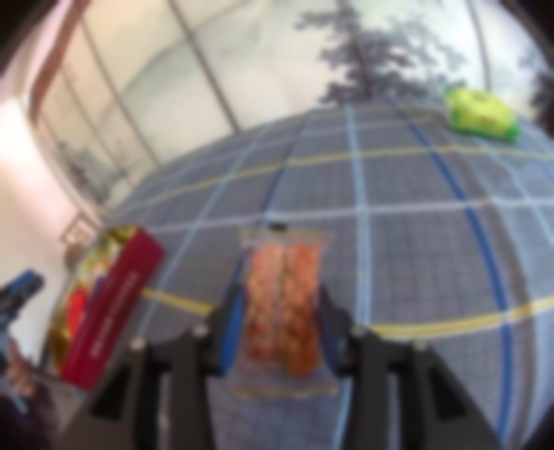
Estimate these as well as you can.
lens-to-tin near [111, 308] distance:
17 cm.
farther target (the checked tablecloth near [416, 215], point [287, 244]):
The checked tablecloth near [416, 215].
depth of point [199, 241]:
24 cm.
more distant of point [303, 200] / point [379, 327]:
Point [303, 200].
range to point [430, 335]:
9 cm.
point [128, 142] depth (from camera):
85 cm.
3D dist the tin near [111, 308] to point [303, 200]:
25 cm.
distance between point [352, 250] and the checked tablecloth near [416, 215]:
7 cm.
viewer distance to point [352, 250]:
15 cm.
